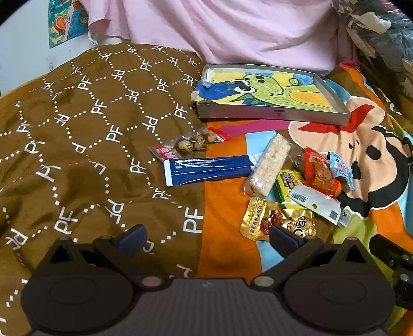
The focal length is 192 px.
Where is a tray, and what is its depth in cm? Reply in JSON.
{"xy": [271, 113], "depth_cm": 36.0}
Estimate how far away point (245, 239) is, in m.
0.225
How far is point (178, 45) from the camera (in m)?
0.468
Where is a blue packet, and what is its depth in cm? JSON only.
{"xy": [209, 171], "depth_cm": 29.6}
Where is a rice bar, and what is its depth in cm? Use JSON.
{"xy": [270, 164], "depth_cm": 28.3}
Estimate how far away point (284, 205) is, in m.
0.237
